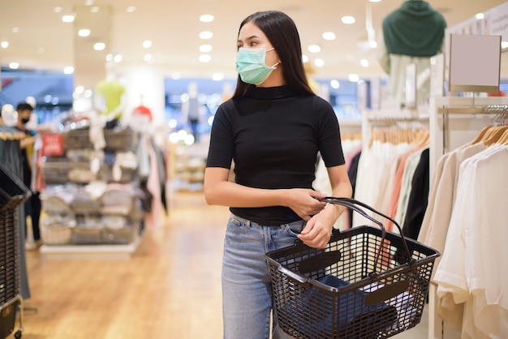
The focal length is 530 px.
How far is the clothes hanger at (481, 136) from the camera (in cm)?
216.0
